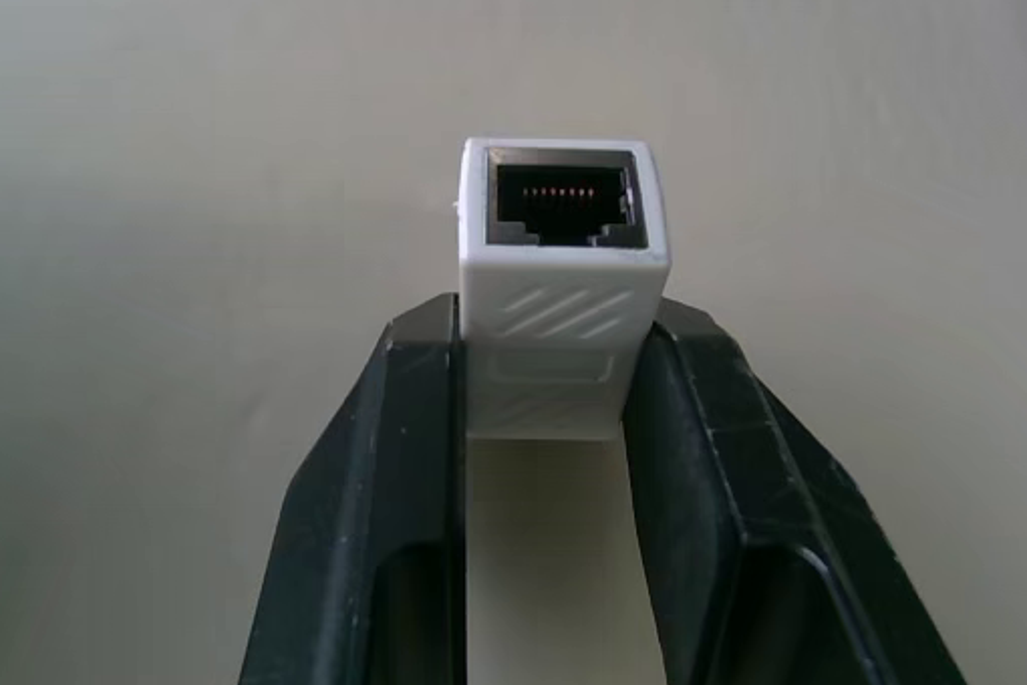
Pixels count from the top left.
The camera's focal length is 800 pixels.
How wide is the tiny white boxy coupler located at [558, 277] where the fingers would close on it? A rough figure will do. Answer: 20 millimeters
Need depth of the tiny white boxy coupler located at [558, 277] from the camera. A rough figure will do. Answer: 78 millimeters
